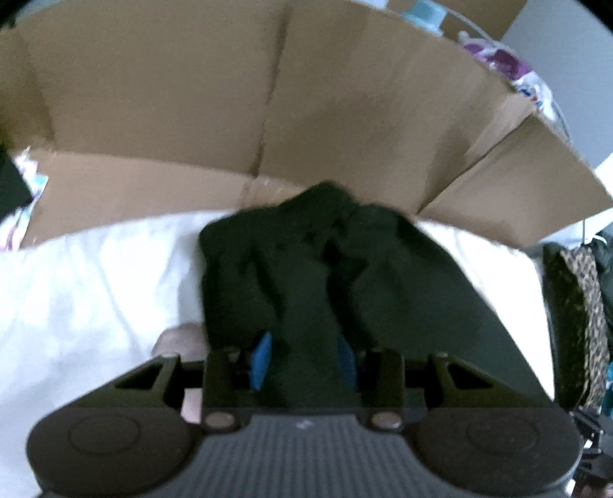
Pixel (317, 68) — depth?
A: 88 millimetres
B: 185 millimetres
B
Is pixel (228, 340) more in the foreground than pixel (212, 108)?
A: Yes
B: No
A
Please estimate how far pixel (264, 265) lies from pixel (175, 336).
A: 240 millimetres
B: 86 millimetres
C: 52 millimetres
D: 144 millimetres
B
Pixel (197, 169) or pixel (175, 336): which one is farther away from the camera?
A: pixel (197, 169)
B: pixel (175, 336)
A
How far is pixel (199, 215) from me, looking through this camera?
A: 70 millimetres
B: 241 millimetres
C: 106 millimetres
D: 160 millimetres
B
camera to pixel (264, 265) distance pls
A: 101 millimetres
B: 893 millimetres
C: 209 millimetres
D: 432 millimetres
C
